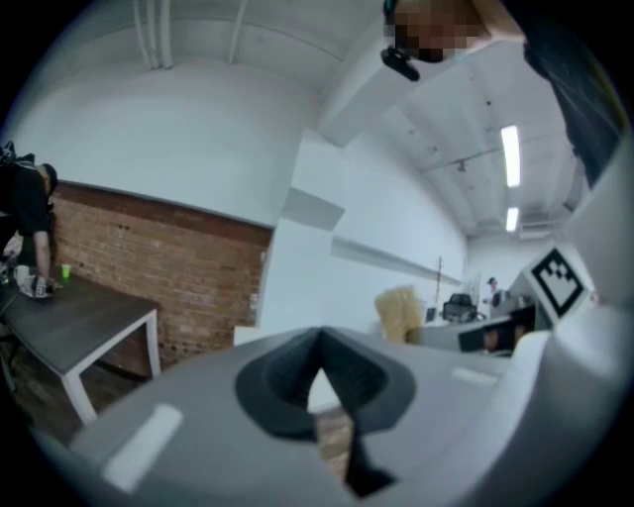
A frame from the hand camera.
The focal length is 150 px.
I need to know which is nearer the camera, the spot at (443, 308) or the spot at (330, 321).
The spot at (330, 321).

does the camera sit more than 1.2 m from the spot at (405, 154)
Yep.

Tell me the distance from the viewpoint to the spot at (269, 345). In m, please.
0.07 m.

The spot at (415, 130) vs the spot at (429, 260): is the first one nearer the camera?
Yep.

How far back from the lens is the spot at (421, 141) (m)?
1.61 m.

